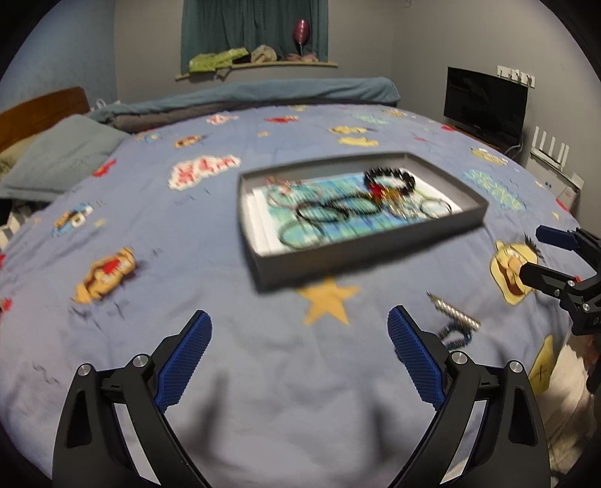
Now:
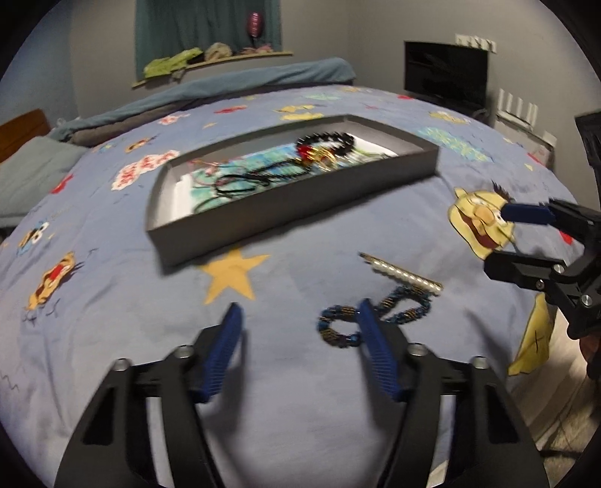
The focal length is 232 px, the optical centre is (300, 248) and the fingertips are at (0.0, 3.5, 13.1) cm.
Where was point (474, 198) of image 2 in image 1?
[510, 250]
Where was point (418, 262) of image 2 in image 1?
[466, 304]
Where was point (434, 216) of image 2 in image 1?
[479, 266]
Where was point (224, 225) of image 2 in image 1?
[325, 259]
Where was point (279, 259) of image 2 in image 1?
[368, 292]
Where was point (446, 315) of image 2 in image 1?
[480, 346]
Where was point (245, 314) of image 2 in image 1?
[342, 336]
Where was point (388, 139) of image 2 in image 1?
[444, 185]
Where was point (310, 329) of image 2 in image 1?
[390, 351]
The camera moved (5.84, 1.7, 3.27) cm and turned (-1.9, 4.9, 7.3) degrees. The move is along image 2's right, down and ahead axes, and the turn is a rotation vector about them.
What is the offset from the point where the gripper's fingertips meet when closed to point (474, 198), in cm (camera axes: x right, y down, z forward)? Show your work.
In image 1: (510, 250)
Lens distortion: too large to triangulate
Depth by eye ≈ 19.5 cm
Right of the camera ≈ 18.9 cm
Down from the camera ≈ -5.4 cm
Offset = (right, down, depth) − fingertips = (18.9, -5.4, 19.5) − (0.0, 3.5, 13.1) = (18.9, -8.9, 6.4) cm
Would the fingertips close on that exact spot? no
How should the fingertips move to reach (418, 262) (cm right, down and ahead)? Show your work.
In image 1: (466, 304)
Lens distortion: too large to triangulate
Depth by eye ≈ 15.3 cm
Right of the camera ≈ 8.6 cm
Down from the camera ≈ 1.1 cm
Offset = (right, down, depth) − fingertips = (8.6, 1.1, 15.3) − (0.0, 3.5, 13.1) = (8.6, -2.4, 2.2) cm
Would the fingertips close on that exact spot? no
